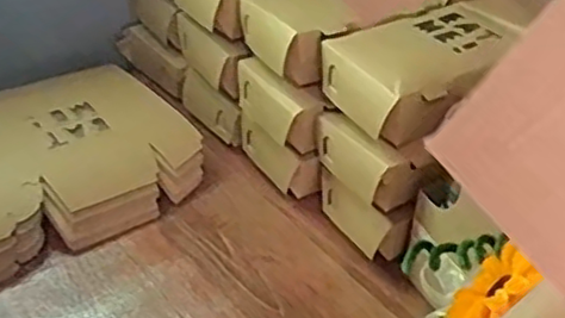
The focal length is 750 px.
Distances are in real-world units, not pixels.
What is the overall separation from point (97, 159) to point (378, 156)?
24.3 cm

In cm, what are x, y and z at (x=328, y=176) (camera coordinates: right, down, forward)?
(3.9, 1.5, 62.5)

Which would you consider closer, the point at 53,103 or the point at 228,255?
the point at 228,255

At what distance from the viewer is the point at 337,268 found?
1.984 ft

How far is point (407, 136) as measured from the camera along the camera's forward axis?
1.764ft

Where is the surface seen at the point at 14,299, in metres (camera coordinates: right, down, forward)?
(-0.194, 0.103, 0.563)

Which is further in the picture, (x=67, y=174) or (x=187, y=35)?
(x=187, y=35)

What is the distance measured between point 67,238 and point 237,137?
0.183 meters

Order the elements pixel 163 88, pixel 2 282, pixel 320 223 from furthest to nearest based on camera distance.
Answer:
pixel 163 88, pixel 320 223, pixel 2 282

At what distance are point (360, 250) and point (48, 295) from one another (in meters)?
0.237

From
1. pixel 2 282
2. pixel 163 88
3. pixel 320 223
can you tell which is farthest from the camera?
pixel 163 88

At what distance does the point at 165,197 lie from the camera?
2.109 feet

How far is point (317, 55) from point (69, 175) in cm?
22.0

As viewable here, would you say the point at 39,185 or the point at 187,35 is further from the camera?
the point at 187,35

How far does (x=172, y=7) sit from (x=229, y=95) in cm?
11.2

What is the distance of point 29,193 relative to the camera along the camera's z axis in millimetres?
592

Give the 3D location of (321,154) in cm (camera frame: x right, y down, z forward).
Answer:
(3.2, -0.4, 60.5)

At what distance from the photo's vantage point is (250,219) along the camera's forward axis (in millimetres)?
635

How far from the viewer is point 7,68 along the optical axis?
2.424 feet

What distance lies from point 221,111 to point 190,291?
0.196m

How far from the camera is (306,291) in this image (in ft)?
1.924

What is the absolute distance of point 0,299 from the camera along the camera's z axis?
0.562 metres

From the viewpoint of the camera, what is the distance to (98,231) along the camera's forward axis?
60.7cm
